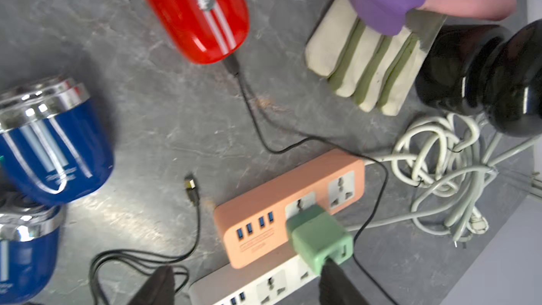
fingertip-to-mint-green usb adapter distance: 5.6 inches
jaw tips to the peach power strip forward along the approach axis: 4.1 inches
